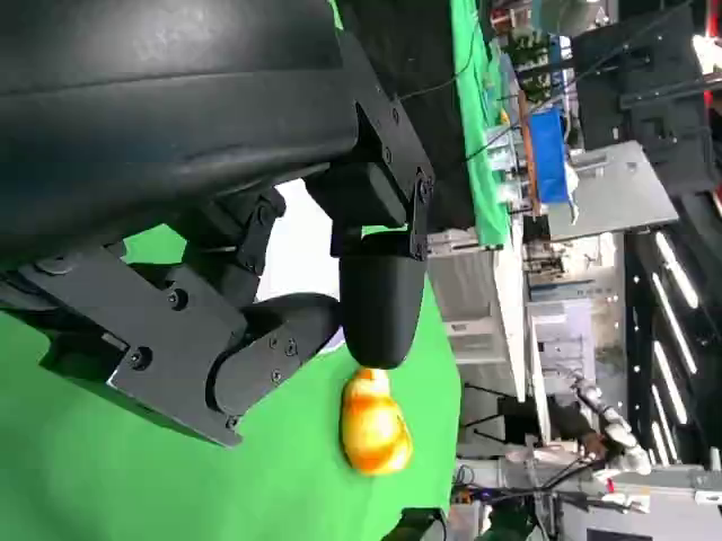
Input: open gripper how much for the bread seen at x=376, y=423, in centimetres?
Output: About 5.9 centimetres.
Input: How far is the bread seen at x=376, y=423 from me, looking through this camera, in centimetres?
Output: About 38.5 centimetres.
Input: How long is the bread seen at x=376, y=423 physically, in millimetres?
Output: About 90 millimetres.
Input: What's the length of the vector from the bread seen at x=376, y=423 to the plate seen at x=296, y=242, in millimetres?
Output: About 170 millimetres.
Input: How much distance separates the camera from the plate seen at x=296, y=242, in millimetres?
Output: About 358 millimetres.
